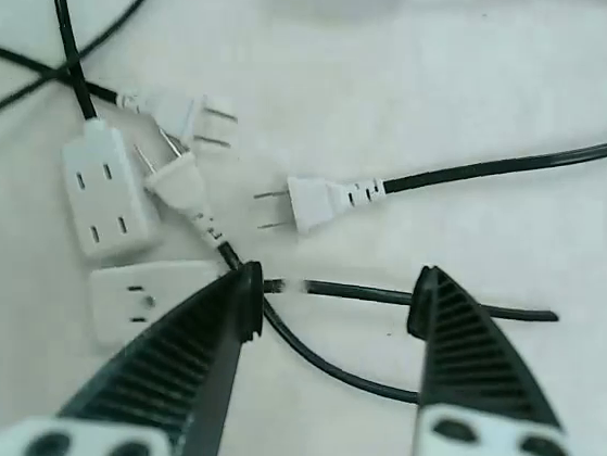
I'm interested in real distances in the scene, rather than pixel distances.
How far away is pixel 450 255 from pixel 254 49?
120 mm

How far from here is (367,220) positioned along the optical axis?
0.20m

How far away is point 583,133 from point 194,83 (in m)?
0.16

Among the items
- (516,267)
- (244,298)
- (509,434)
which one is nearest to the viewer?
(509,434)

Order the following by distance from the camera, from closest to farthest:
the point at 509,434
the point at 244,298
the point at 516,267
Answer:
the point at 509,434 → the point at 244,298 → the point at 516,267

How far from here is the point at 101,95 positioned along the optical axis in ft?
0.69

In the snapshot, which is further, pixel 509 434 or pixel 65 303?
pixel 65 303

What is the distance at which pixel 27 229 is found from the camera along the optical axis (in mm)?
217

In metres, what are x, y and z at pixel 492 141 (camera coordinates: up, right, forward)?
(0.035, 0.077, 0.200)

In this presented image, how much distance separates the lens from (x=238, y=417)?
20.5cm

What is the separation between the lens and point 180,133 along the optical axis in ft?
0.66

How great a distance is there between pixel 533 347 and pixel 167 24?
20.4cm

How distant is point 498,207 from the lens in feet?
0.65

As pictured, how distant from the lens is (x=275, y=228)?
0.679 feet

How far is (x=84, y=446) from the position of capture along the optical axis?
70 millimetres

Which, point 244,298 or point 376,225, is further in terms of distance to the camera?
point 376,225

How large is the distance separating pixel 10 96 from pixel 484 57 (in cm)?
20.5

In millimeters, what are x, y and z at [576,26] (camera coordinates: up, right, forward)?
(82, 111, 199)

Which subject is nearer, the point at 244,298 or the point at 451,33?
the point at 244,298

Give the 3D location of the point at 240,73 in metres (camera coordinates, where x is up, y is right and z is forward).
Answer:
(0.067, -0.027, 0.210)

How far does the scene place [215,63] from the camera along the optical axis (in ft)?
0.69

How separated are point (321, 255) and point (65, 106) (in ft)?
0.43

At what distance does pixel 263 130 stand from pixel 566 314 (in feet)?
0.47
